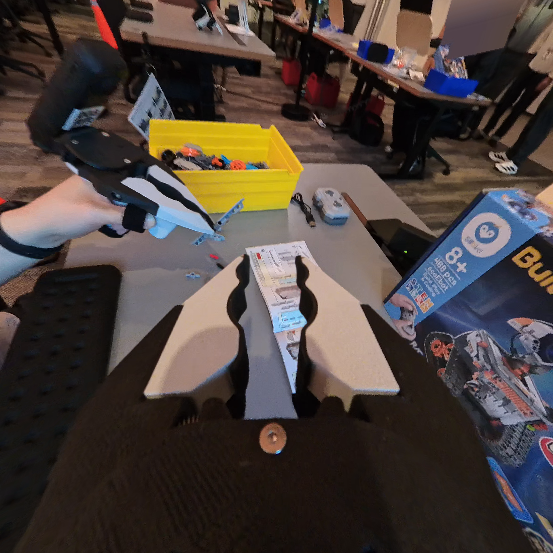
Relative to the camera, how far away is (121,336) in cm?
31.1

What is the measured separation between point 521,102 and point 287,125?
10.080 ft

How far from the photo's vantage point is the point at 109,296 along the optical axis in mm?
326

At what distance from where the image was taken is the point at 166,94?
156.2cm

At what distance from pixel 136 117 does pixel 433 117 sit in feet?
7.086

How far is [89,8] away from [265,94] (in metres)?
5.132

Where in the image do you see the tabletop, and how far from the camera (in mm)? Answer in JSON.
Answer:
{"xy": [344, 254], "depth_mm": 478}

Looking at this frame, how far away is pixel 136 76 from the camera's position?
1.543 metres

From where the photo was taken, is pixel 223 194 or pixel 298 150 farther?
pixel 298 150

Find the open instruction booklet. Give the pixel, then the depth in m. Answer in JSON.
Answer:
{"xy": [278, 287], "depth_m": 0.384}

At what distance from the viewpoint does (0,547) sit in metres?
0.180

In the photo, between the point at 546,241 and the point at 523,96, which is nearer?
the point at 546,241

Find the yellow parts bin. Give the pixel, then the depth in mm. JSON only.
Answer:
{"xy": [239, 188], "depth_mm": 457}

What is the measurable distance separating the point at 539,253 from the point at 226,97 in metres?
3.754

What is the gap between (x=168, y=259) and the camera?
40.2cm

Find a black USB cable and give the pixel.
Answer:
(304,208)

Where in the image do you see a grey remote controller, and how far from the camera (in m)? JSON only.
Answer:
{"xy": [330, 206], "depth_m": 0.516}

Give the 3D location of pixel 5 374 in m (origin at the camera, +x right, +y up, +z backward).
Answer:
(-0.289, -0.105, -0.248)

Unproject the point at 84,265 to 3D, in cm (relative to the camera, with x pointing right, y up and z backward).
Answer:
(-30.5, 1.8, -36.8)

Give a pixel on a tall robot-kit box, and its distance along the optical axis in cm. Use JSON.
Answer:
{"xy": [478, 329], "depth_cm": 25.8}

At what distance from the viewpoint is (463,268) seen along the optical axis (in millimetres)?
266

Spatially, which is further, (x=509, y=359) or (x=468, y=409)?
(x=468, y=409)

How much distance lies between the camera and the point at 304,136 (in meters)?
2.645
